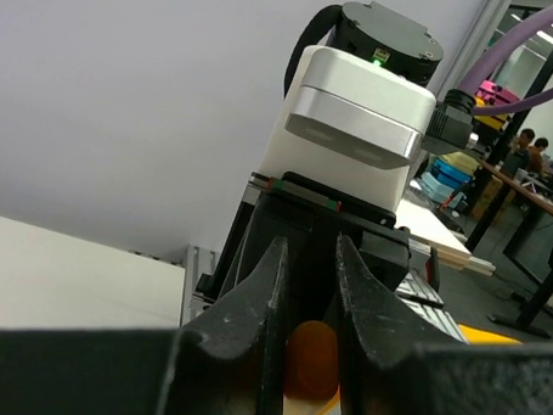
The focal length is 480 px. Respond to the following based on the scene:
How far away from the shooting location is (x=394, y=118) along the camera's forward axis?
0.142 metres

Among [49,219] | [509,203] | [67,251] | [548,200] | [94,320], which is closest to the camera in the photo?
[94,320]

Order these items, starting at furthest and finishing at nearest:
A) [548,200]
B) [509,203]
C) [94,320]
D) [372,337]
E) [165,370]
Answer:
[509,203], [548,200], [94,320], [372,337], [165,370]

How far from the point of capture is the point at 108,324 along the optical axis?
0.607 meters

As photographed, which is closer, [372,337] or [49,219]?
[372,337]

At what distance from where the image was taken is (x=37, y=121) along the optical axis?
0.722 m

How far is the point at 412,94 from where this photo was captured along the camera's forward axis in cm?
14.2

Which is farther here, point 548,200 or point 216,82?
point 548,200

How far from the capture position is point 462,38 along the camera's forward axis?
30.00 inches

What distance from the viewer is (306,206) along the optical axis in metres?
0.182

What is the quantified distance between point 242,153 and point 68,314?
0.347 metres

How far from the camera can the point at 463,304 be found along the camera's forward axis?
11.165ft

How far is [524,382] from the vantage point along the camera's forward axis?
0.106ft

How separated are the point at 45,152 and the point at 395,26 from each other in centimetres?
66.1

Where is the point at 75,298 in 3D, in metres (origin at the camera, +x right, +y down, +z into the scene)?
(-0.250, 0.113, 0.622)

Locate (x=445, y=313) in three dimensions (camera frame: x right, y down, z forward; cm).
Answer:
(37.6, 23.5, 104.4)

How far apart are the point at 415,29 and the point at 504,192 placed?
445.3 centimetres

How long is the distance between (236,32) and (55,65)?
0.853ft

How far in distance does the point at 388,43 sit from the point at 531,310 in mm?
4009

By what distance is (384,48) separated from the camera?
20.1cm

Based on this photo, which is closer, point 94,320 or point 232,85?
point 94,320

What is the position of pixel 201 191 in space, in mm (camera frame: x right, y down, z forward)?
(-124, -27, 806)

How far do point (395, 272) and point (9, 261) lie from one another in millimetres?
599
